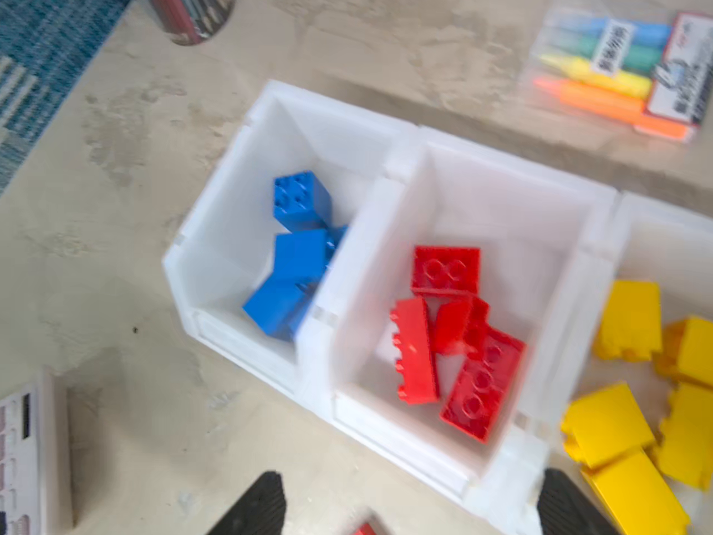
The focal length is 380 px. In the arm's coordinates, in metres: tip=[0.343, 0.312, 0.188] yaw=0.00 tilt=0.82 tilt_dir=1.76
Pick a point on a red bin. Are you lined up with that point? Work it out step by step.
Red bin: pixel (490, 198)
Where the gripper would land if lowered straight down: (453, 455)
Error right in the image ≈ 0.032 m
Error up in the image ≈ 0.147 m
Image right, in the arm's axes = (cos(yaw), sin(yaw)) = (cos(0.00), sin(0.00)) = (1.000, 0.000)
Image up, in the arm's axes = (-sin(yaw), cos(yaw)) = (0.000, 1.000)
Move = error right × image right + error up × image up = 0.032 × (1.000, 0.000) + 0.147 × (0.000, 1.000) = (0.032, 0.147) m
New position = tip + move = (0.343, 0.312) + (0.032, 0.147) = (0.375, 0.459) m
Length of the move = √(0.032² + 0.147²) = 0.150 m
Lined up (within 0.02 m)? 0.150 ≥ 0.02, so no
